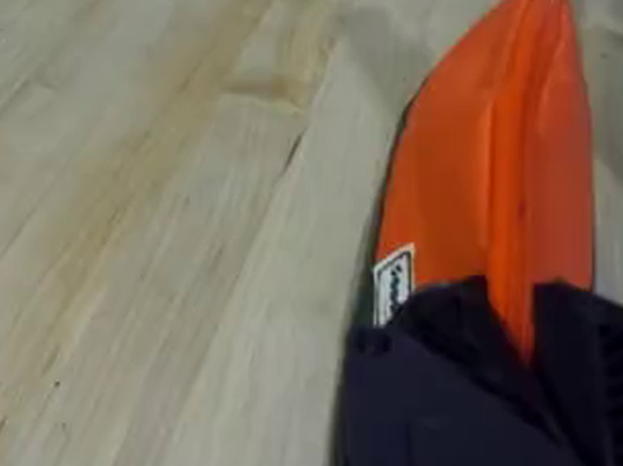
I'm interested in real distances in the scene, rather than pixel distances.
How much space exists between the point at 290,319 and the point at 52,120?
0.16 m

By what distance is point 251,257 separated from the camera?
1.008 ft

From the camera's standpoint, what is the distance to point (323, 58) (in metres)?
0.40

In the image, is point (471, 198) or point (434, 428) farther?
point (471, 198)

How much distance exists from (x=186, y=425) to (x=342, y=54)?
23.1cm

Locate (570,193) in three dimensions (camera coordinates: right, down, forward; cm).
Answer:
(8.1, -1.2, 23.1)

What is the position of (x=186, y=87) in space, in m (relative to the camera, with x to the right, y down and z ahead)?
(-0.063, -0.073, 0.378)

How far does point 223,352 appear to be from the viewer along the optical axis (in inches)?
10.87

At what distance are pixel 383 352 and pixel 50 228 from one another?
205 mm

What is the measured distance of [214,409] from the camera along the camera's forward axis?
26.1 cm

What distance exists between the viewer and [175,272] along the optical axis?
0.30 metres

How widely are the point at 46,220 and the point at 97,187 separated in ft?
0.09

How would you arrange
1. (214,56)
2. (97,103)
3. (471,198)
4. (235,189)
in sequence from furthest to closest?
(214,56) → (97,103) → (235,189) → (471,198)

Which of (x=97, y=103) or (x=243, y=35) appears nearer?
(x=97, y=103)

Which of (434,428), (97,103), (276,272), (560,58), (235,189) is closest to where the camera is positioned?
(434,428)

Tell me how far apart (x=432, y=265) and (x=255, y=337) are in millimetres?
94

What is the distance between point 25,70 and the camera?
0.38 m

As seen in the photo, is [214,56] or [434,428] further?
[214,56]

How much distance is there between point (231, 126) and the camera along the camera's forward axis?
360 mm

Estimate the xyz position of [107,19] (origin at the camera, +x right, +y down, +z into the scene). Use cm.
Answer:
(-11.0, -11.6, 41.1)

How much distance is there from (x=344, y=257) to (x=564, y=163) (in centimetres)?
10.7

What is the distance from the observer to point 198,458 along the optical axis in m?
0.25

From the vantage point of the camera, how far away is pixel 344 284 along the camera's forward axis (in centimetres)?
30.1
